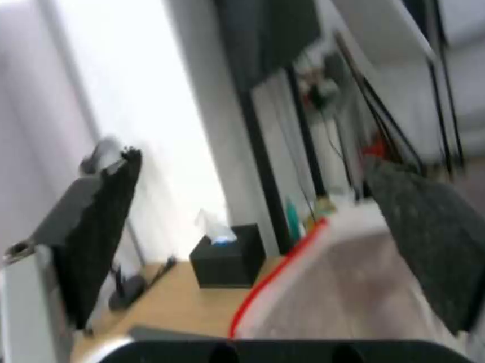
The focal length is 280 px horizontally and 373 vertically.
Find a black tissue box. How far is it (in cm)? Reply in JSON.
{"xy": [230, 260], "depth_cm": 78.9}
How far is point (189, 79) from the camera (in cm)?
84.0
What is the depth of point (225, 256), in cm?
79.4
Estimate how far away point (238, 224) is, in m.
0.946
